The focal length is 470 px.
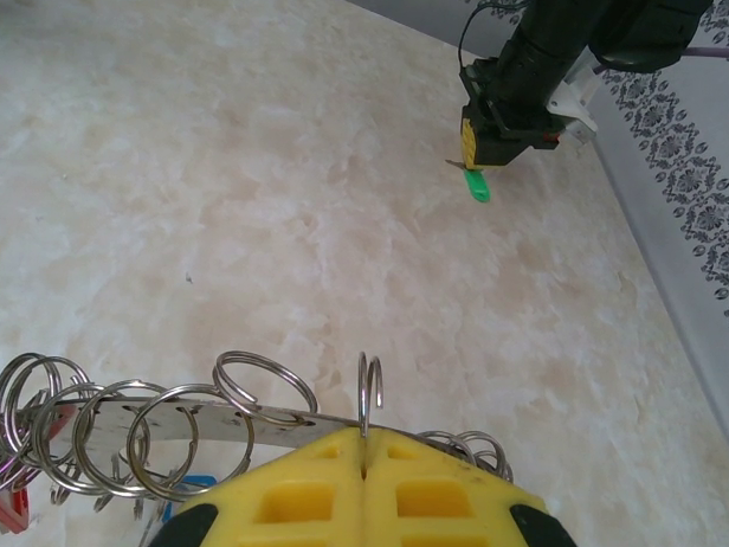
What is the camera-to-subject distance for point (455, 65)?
2.056ft

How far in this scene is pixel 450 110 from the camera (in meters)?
0.563

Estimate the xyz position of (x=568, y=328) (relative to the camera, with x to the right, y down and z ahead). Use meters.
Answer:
(0.199, 0.054, 0.451)

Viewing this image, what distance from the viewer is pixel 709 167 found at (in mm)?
572

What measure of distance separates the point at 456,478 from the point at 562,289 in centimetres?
45.1

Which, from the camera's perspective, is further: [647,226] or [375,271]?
[647,226]

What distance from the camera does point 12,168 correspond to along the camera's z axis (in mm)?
297

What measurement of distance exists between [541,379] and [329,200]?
0.240m

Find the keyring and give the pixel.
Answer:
(115, 419)

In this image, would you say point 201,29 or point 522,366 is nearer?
point 522,366

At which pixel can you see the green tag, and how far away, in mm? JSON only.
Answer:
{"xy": [477, 185], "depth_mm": 501}

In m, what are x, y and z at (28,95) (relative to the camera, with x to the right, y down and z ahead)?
(-0.239, -0.127, 0.329)

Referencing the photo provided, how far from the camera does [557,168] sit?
1.976ft

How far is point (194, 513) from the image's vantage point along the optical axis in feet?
0.202

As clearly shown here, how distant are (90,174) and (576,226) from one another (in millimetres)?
499

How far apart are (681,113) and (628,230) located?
0.581 feet

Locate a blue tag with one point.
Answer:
[198,481]

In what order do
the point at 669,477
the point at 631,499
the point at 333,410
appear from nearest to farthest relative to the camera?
the point at 333,410 → the point at 631,499 → the point at 669,477

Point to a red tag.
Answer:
(8, 502)

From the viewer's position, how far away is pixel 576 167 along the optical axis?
626 millimetres

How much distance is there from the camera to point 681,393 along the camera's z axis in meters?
0.474
